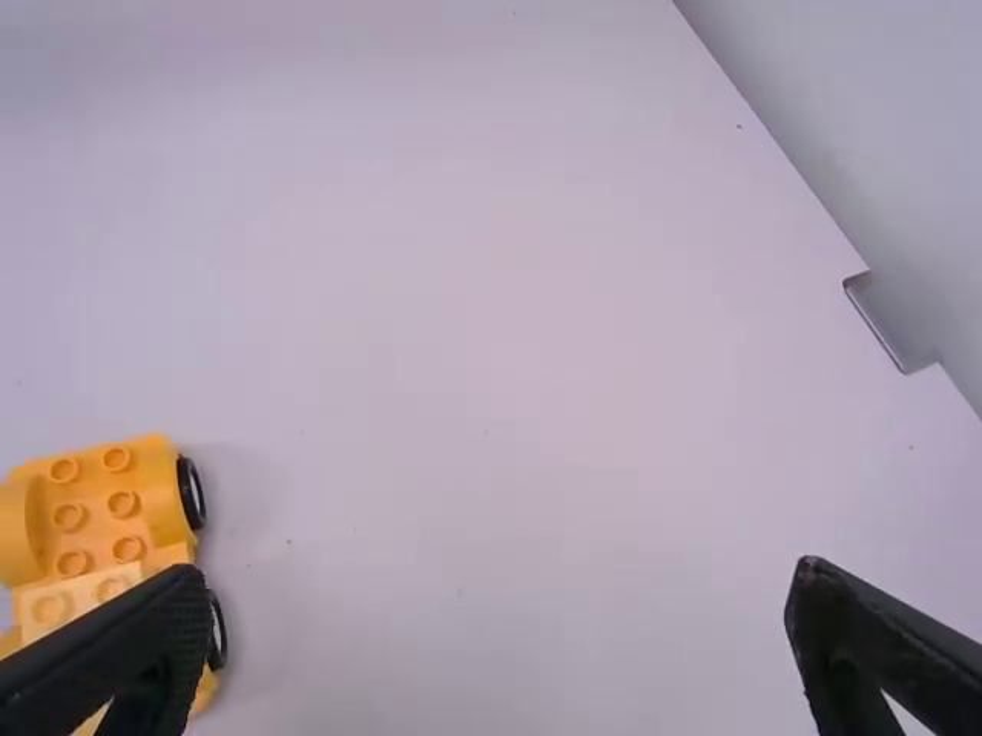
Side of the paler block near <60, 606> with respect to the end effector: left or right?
left
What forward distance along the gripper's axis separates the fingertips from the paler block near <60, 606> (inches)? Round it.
about 2 in
